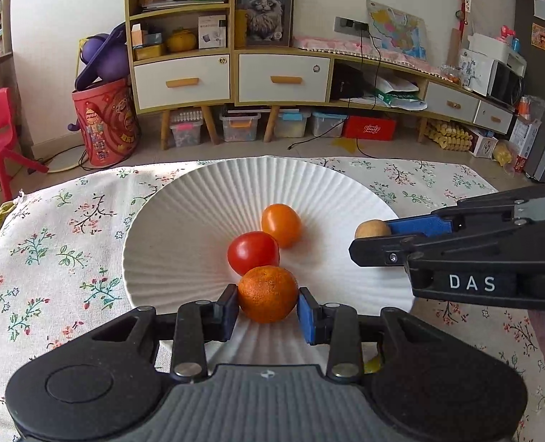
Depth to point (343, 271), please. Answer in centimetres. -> 19.3 centimetres
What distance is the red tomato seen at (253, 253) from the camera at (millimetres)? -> 175 millimetres
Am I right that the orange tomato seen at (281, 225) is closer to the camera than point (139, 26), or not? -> yes
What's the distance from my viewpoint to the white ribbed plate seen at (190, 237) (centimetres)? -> 19.9 centimetres
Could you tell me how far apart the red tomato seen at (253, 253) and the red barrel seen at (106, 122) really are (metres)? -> 1.020 metres
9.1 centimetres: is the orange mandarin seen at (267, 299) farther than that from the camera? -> yes
